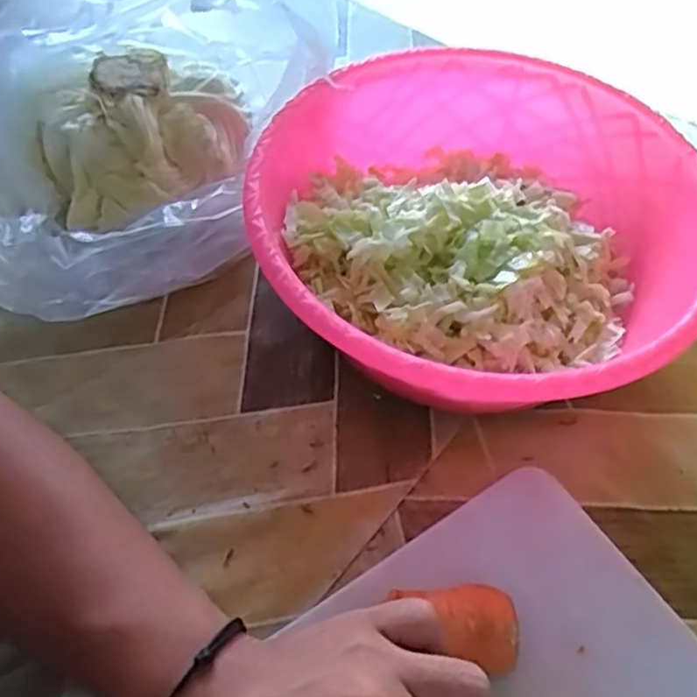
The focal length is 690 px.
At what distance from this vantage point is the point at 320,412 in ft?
1.236

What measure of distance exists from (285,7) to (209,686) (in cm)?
34.9

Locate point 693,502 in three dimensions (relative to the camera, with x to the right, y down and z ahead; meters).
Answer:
(0.175, 0.078, 0.354)

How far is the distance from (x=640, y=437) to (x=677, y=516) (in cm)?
4.3

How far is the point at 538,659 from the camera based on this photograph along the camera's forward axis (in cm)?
30.5

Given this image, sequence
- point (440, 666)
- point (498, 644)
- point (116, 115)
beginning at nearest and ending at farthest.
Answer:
point (440, 666) → point (498, 644) → point (116, 115)

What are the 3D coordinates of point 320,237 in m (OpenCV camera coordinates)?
(-0.015, -0.059, 0.365)

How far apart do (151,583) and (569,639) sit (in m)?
0.182

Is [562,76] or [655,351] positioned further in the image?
[562,76]

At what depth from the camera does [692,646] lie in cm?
31.1

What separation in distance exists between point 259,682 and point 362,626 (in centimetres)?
4.1

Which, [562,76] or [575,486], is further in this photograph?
[562,76]

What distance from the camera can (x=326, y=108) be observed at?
0.402 metres

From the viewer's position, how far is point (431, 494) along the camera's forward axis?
1.162 feet

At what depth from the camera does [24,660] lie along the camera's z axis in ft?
1.001

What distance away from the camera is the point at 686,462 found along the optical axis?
0.365 meters

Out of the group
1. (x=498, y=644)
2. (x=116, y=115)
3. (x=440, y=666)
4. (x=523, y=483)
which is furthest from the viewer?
(x=116, y=115)

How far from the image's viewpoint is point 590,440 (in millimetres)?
371

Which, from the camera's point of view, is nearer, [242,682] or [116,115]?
[242,682]

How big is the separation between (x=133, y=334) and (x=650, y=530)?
0.295 metres

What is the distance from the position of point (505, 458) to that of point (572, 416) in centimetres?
4.7

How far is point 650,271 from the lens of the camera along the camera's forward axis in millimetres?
384

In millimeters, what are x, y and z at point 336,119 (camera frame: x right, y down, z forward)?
(-7, -138, 410)
